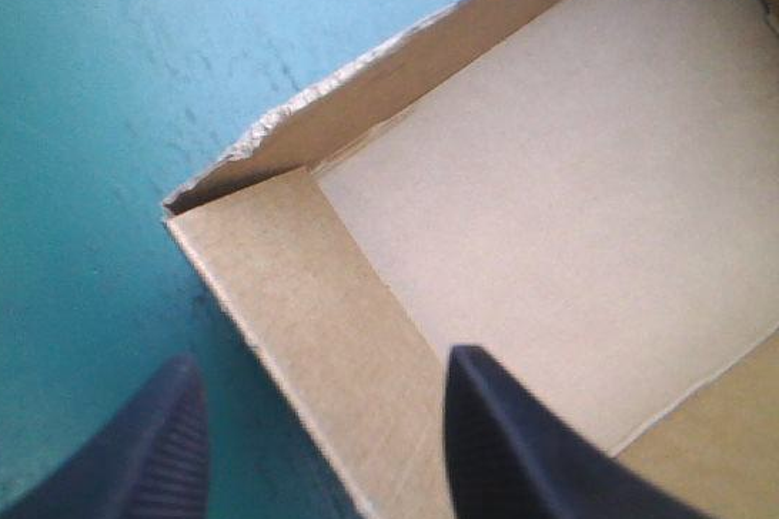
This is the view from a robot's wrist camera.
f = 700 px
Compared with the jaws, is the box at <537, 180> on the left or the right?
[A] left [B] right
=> B
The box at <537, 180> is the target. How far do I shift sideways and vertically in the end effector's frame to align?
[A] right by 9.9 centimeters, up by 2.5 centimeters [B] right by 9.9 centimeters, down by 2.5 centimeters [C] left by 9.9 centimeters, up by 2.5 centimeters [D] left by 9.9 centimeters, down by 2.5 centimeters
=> B
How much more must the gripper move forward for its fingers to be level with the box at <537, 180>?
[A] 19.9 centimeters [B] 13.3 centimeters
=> A
